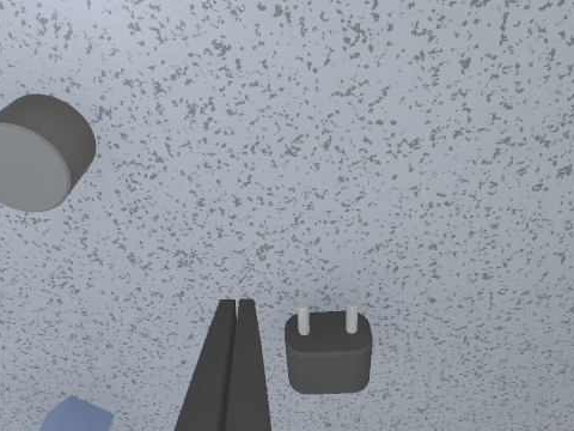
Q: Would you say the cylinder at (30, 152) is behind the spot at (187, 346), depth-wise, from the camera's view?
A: no
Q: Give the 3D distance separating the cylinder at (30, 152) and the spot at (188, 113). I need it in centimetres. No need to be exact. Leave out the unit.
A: 4
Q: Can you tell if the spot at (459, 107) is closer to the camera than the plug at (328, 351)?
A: yes
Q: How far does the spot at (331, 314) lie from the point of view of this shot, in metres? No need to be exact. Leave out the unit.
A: 0.18
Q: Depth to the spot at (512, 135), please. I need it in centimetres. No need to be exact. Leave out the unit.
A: 14
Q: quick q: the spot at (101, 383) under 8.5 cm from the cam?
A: no
